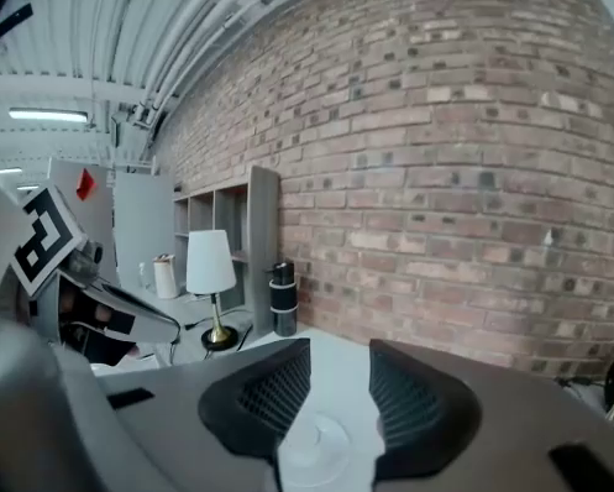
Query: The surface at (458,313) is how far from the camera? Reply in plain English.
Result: Approximately 36.4 centimetres.
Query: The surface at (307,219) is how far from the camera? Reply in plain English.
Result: Approximately 64.4 centimetres.
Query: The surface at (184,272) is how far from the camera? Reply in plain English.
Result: Approximately 119.4 centimetres.
